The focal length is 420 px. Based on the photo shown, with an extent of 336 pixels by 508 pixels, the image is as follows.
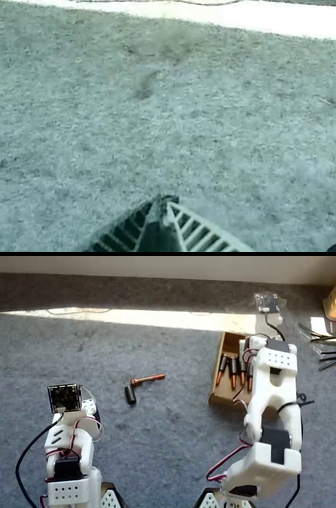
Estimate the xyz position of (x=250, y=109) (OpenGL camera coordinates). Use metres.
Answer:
(0.052, 0.010, -0.265)

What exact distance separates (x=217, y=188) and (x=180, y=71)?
0.10 metres

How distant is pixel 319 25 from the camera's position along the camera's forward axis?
322 millimetres

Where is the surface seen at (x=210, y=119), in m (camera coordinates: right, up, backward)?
(0.026, 0.004, -0.261)

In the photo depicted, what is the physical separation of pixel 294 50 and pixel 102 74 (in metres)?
0.14

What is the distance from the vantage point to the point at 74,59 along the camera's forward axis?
30.5 cm

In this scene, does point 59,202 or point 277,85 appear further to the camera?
point 277,85

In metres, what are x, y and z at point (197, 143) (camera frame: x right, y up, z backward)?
(0.017, -0.010, -0.249)

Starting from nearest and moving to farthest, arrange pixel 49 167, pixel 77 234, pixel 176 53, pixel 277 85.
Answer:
pixel 77 234 → pixel 49 167 → pixel 277 85 → pixel 176 53

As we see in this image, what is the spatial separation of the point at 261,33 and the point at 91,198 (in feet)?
0.59

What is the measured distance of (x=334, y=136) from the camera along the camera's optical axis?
0.818 feet

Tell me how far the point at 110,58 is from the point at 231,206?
0.470ft

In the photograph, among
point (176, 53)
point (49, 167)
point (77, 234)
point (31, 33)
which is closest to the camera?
point (77, 234)

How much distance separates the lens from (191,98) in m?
0.27

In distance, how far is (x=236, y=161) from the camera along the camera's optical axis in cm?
23.9

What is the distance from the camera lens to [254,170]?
0.23m

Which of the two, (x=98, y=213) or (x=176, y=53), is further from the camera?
(x=176, y=53)

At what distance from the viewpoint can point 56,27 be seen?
13.02 inches

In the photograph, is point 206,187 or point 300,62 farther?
point 300,62

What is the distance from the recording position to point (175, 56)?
0.30 m

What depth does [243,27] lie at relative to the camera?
0.32m

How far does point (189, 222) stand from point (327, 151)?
15.3 centimetres

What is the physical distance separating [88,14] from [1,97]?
10.2 centimetres
